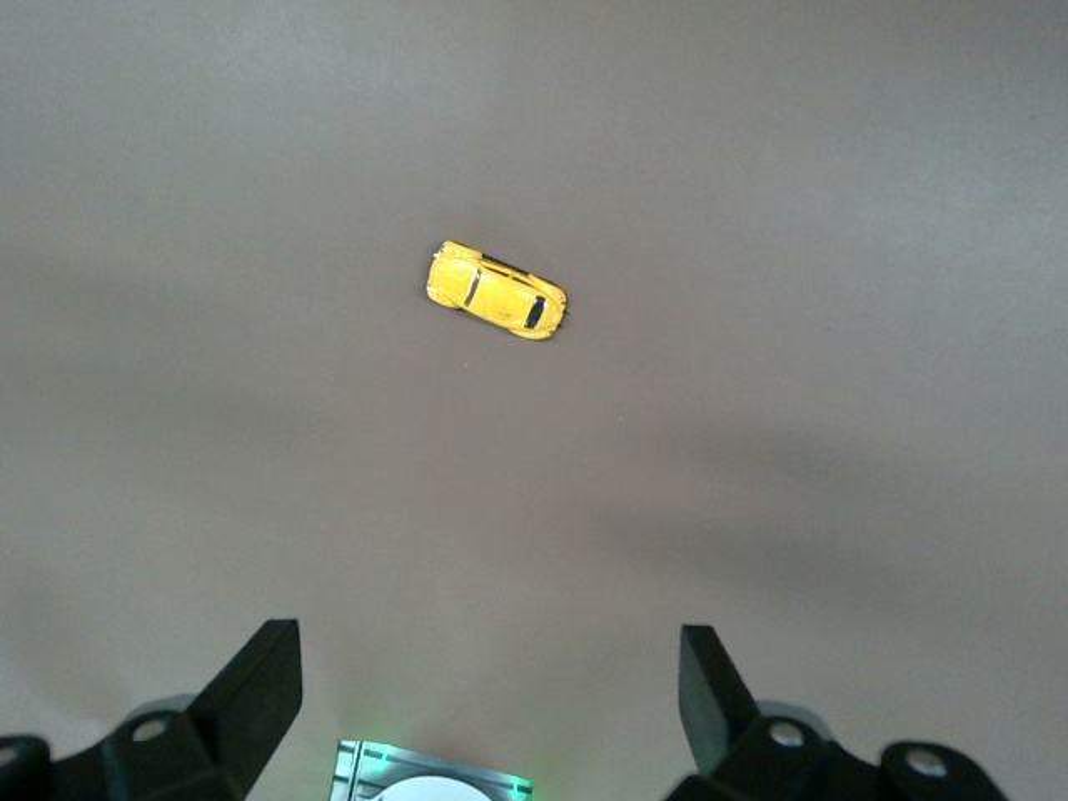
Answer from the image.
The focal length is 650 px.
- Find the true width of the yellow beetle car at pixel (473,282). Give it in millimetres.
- ~43 millimetres.
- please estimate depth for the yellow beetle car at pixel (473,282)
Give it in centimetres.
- ~48.0 centimetres.
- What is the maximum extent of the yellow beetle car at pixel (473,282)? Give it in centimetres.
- ~10.6 centimetres.
